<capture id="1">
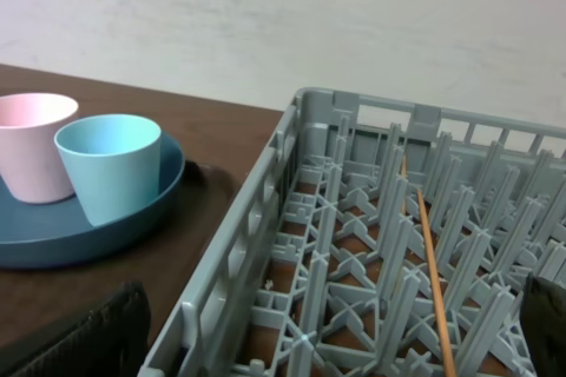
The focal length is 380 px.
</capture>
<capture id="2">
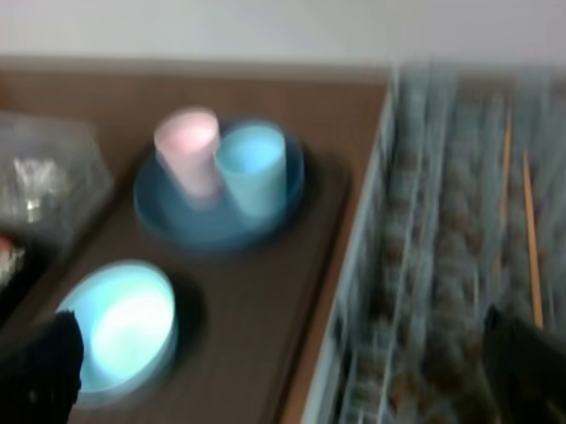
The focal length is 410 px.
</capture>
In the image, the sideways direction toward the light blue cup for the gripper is left.
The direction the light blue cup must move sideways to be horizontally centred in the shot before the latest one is right.
